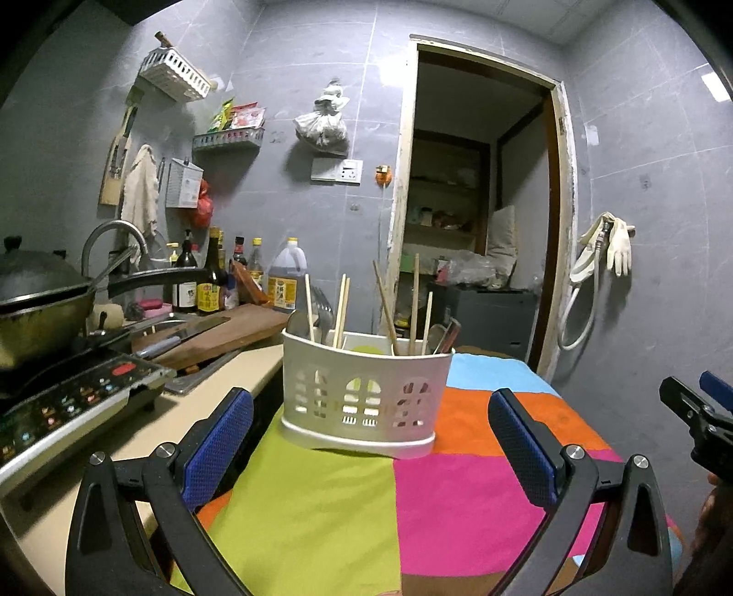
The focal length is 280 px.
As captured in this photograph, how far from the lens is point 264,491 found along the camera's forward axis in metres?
0.206

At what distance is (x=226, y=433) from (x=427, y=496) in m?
0.224

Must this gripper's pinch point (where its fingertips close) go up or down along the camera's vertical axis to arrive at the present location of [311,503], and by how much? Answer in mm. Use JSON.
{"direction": "down", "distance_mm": 136}

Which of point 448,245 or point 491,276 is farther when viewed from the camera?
point 448,245

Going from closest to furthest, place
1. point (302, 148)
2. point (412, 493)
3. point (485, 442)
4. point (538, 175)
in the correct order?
point (412, 493) < point (485, 442) < point (302, 148) < point (538, 175)

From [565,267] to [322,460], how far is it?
112.2 cm

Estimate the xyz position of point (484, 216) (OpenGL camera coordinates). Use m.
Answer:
(0.928, 0.747, -2.040)

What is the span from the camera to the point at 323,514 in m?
0.192

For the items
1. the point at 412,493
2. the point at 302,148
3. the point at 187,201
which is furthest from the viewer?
the point at 302,148

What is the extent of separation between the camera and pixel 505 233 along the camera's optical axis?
66.37 inches

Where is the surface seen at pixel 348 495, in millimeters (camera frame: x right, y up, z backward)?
(-18, -171, -220)

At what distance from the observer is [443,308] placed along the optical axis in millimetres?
1477

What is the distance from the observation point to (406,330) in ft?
6.654

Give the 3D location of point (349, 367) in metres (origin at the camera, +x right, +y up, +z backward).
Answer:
(-0.018, -0.056, -0.268)

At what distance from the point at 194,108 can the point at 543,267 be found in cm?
175.8

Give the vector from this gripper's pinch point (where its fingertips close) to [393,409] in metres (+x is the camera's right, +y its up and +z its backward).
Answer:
(0.026, -0.067, -0.147)

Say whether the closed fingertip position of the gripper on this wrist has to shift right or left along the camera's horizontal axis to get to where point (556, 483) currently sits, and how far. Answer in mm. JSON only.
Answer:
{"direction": "right", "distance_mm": 53}

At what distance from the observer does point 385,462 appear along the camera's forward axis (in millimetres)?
276

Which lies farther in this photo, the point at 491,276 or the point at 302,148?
the point at 491,276

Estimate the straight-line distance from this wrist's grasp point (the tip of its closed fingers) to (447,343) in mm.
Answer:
170

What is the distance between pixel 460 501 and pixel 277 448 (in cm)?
20.4

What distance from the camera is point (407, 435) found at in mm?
287

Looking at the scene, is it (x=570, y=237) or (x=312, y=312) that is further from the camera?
(x=570, y=237)

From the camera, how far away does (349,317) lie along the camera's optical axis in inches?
37.89

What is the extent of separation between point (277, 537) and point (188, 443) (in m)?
0.162

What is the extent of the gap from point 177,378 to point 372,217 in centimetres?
74.7

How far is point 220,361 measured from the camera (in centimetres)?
45.2
